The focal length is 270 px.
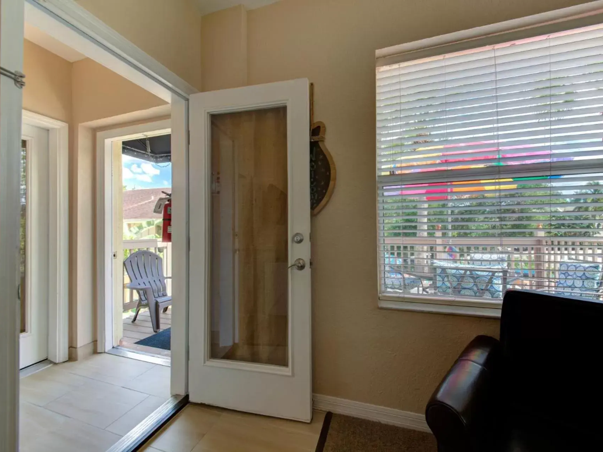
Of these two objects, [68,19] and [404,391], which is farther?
[404,391]

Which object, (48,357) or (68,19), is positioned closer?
(68,19)

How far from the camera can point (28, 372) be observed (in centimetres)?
217

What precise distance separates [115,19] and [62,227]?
188cm

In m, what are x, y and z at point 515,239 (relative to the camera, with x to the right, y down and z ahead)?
(1.15, 0.07, 1.47)

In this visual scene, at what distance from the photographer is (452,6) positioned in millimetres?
1504

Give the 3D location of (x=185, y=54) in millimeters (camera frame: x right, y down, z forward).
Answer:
(-761, -1127, 1788)

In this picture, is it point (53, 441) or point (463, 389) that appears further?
point (53, 441)

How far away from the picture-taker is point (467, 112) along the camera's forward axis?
1.55 metres

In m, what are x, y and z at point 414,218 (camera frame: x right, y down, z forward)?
(0.67, -0.05, 1.63)

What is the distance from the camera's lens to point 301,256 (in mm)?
1622

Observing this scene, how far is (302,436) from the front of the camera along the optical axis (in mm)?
1510

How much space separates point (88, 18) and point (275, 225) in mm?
1321

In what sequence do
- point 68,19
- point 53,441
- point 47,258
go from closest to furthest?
point 68,19, point 53,441, point 47,258

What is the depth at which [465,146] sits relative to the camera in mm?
1555

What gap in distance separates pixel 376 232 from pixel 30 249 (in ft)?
9.19

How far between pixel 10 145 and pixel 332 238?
1479mm

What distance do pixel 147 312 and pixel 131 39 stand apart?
3797 millimetres

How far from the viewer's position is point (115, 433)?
5.14 feet

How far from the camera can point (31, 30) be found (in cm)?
200

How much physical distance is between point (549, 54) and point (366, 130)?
98 cm

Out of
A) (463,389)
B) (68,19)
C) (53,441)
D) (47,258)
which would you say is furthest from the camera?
(47,258)

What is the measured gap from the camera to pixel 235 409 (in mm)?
1705
